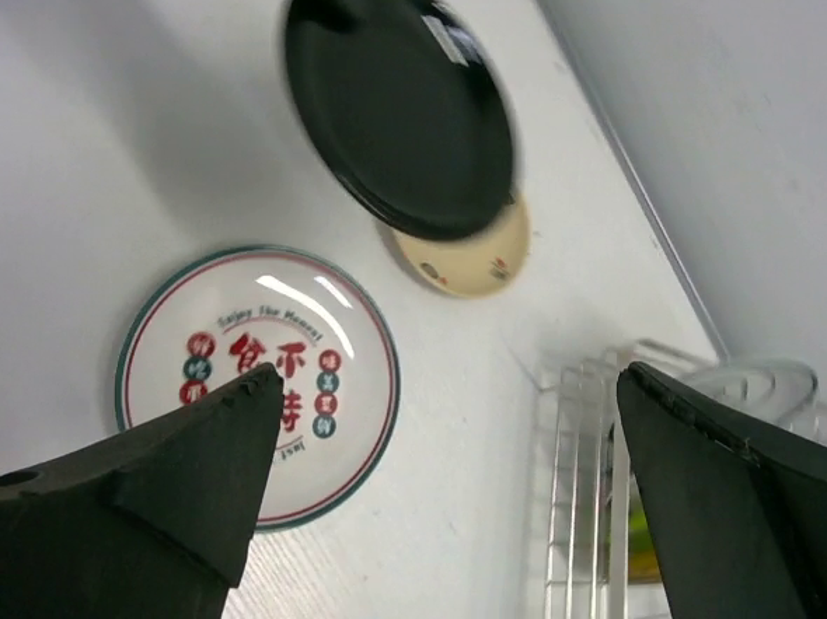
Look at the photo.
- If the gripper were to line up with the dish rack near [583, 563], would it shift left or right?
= right
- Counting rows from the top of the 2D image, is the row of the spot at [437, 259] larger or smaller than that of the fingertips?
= Smaller
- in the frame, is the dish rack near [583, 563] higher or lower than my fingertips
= Lower
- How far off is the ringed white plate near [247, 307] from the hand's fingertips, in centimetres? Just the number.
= 24.2
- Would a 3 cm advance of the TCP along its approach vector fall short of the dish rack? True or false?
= True
